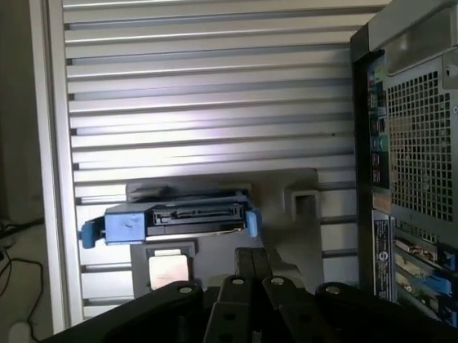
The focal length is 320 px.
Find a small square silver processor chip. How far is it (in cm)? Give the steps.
Pixel: (168, 270)
Edge pixels: (150, 273), (189, 270)
Size in the image = √((189 - 150)² + (273 - 270)²) = 39 px
True size ≈ 4.3 cm
Depth = focal length · true size / size in the image = 320 · 4.3 / 39 = 35.3 cm
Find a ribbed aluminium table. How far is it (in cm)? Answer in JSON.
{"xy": [211, 58], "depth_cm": 36.3}
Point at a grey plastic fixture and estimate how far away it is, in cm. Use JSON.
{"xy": [300, 238], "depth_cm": 36.7}
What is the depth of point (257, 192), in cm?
36.7
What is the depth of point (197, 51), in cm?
36.3
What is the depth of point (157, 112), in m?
0.36
